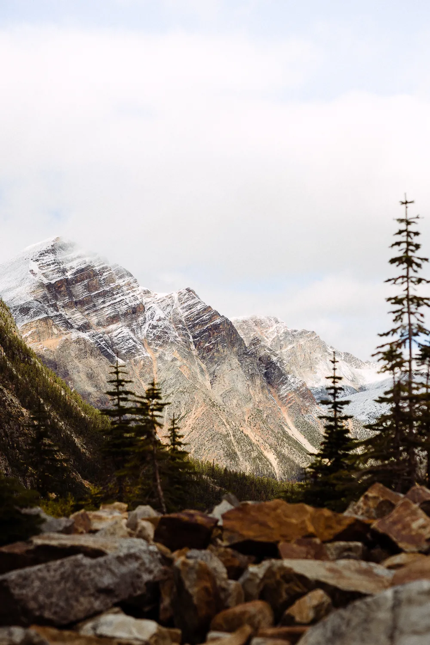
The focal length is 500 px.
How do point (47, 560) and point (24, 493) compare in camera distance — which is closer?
point (47, 560)

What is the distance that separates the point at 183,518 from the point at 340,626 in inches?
266

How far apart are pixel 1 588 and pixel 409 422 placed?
61.8 ft

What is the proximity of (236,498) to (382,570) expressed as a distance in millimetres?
10084

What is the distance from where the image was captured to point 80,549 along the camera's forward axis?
11531 millimetres

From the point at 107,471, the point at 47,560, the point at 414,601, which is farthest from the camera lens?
the point at 107,471

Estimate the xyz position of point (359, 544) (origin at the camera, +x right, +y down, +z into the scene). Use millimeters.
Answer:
(3598, 5528, 12531)

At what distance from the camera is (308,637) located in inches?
313

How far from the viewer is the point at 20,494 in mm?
13734

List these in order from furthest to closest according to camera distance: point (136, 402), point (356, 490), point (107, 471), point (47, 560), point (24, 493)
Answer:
point (107, 471) > point (136, 402) > point (356, 490) > point (24, 493) > point (47, 560)

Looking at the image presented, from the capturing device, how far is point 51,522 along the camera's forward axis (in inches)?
549

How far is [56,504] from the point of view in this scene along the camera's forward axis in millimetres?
30312

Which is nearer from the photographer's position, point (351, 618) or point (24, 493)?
point (351, 618)

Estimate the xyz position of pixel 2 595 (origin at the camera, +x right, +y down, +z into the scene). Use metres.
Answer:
(-4.01, 5.15, 9.48)

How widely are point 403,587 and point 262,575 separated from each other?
393 centimetres

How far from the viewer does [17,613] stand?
371 inches

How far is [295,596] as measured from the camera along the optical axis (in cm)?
1005

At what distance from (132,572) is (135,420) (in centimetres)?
1983

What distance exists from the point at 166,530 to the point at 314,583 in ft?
16.8

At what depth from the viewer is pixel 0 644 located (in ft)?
25.3

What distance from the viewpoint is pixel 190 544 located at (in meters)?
13.7

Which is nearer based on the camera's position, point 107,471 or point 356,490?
point 356,490

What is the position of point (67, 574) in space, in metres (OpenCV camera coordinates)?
(-2.93, 5.00, 9.98)
